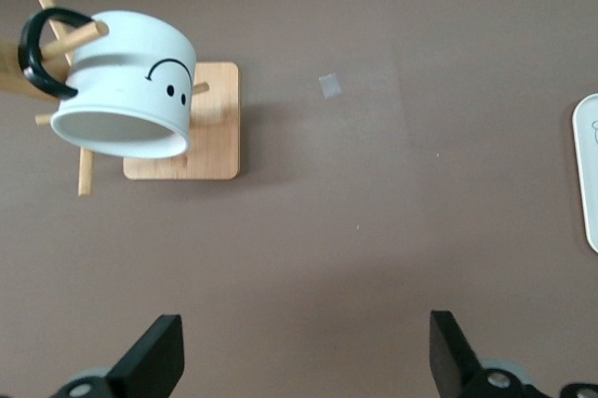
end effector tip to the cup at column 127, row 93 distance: 8.4 inches
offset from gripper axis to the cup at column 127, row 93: 5.3 inches left, then 3.9 inches up
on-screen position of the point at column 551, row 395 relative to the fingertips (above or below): below
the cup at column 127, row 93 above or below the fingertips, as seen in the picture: above
